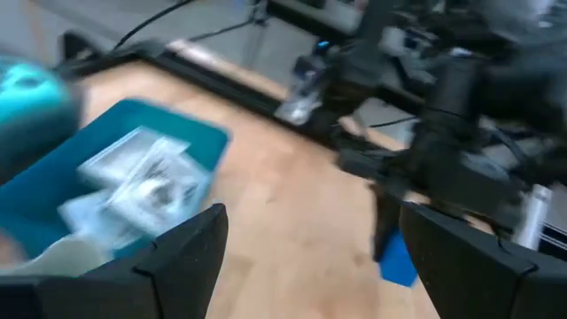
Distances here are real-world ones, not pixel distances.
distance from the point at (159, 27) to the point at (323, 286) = 304.7 cm
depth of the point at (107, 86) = 43.3 cm
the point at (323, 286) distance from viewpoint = 29.9 cm
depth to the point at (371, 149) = 53.7 cm
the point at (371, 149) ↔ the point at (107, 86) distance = 45.3 cm
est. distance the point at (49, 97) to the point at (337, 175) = 37.3 cm
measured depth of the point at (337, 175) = 46.7 cm
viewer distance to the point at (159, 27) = 269.7 cm
